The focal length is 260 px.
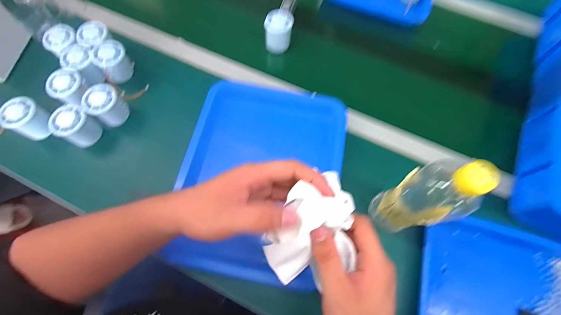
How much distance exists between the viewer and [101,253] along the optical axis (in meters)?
0.276

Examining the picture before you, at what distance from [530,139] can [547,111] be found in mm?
55

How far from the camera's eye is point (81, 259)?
27.4 centimetres

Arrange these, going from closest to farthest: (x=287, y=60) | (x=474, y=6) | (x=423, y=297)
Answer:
(x=423, y=297) < (x=474, y=6) < (x=287, y=60)

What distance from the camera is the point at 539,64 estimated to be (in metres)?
0.553

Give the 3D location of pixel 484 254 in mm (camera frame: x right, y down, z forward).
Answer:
(332, 159, 423)

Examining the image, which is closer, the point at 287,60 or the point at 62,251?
the point at 62,251

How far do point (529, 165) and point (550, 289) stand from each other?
0.199 meters

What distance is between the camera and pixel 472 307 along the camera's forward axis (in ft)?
1.301

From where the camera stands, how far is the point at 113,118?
47.7cm

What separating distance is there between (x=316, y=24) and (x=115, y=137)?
0.909 metres

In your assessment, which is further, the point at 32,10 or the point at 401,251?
the point at 32,10

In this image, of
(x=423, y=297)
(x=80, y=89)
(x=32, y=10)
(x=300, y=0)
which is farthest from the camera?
(x=300, y=0)

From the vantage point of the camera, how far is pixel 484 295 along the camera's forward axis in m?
0.402

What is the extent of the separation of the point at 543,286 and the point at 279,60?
113.7 cm

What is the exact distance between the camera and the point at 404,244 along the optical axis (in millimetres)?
428

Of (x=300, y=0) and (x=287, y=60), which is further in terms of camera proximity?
(x=287, y=60)

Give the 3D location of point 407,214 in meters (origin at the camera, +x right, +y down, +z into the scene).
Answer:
(0.168, 0.076, 0.342)

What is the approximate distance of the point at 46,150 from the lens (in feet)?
2.070

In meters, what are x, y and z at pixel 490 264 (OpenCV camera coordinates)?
(0.339, 0.173, 0.418)

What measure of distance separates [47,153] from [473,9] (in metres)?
1.130

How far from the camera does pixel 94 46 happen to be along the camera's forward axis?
1.629 feet

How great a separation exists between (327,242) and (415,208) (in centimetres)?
15.0
